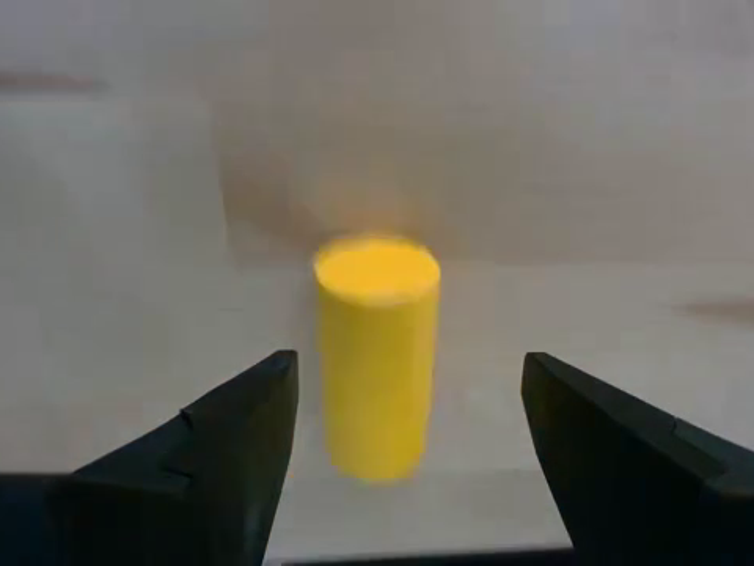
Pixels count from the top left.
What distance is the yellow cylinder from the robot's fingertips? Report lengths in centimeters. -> 1.4
